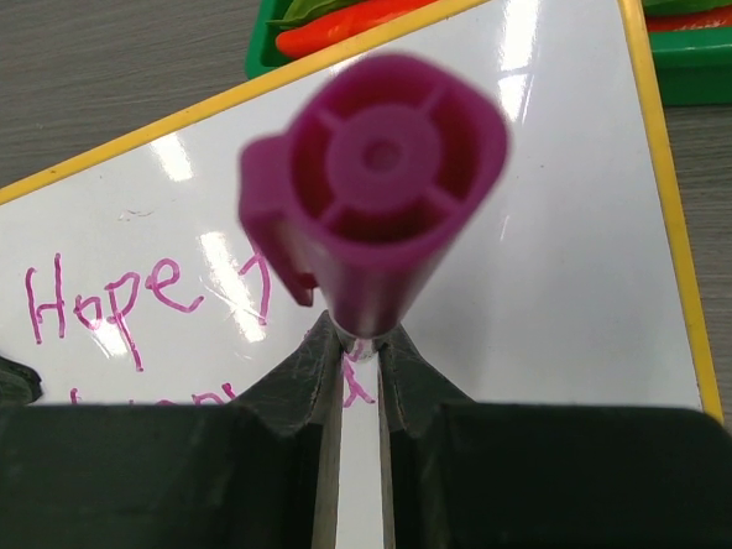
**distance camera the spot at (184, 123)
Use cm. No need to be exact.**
I'd say 17 cm.

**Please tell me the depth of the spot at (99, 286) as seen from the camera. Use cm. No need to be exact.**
20 cm.

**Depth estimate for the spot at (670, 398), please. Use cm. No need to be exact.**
It's roughly 17 cm from the lens.

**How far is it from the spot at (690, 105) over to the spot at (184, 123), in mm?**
Roughly 251 mm in a straight line.

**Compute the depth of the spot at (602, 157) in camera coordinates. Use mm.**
Close to 152 mm.

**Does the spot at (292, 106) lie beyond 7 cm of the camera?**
yes

